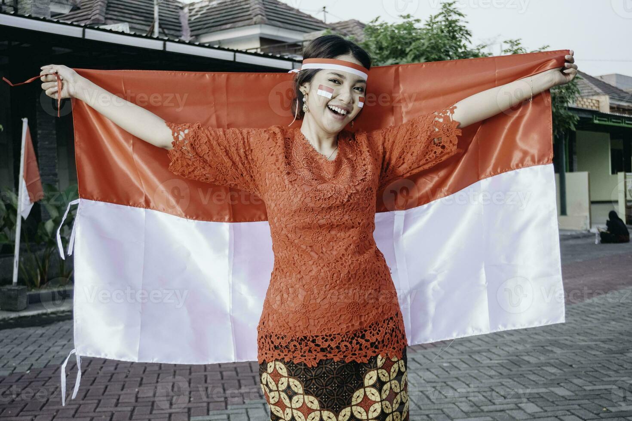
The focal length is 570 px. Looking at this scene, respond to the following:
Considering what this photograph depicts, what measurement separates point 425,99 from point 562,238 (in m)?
16.8

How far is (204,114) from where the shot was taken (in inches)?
120

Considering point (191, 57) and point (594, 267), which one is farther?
point (594, 267)

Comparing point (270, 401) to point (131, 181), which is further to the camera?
point (131, 181)

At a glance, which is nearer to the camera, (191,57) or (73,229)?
(73,229)

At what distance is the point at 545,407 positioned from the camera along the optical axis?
433 cm

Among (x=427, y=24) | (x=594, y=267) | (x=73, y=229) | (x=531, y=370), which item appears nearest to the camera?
(x=73, y=229)

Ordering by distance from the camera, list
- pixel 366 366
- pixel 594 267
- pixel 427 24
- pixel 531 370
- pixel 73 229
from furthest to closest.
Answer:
pixel 594 267, pixel 427 24, pixel 531 370, pixel 73 229, pixel 366 366

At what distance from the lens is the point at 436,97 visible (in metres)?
3.12

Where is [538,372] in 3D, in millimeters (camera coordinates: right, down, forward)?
(2045, 1491, 5215)

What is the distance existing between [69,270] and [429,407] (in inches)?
277

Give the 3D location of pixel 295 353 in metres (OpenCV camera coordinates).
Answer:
(-0.08, 0.58, 2.29)

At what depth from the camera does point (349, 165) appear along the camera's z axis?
243cm

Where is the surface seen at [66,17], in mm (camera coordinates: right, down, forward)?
(-7549, -5833, 17125)

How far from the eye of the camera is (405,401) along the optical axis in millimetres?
2395

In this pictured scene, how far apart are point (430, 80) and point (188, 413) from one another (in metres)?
3.04

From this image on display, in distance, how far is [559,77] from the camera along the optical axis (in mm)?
2846

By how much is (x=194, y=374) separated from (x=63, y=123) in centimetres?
788

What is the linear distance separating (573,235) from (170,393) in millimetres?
16825

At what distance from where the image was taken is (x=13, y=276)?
27.1ft

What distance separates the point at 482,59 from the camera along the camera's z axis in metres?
3.02

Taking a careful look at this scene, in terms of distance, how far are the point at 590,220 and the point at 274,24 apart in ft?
43.3

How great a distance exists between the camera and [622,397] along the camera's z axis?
4508 mm
